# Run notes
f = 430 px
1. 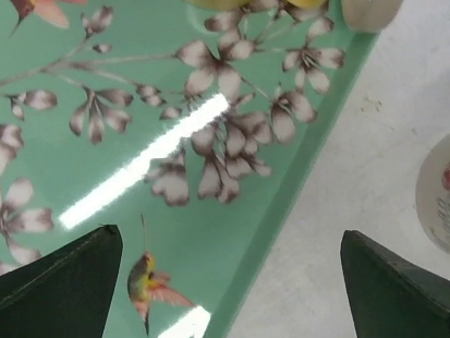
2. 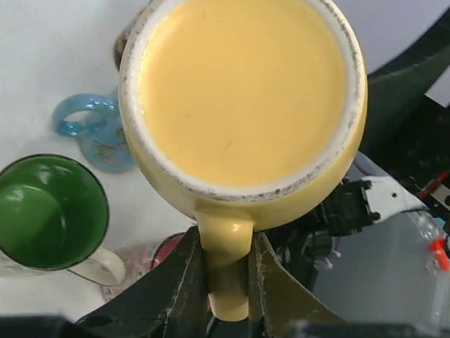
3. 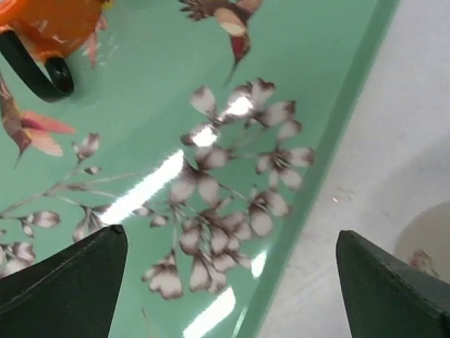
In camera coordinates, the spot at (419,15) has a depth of 30.5 cm.
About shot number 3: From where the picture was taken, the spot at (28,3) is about 23.2 cm away.
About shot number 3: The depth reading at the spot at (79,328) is 11.0 cm.
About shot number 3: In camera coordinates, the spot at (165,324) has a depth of 32.8 cm.
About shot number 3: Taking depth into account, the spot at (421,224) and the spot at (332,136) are 9.1 cm apart.
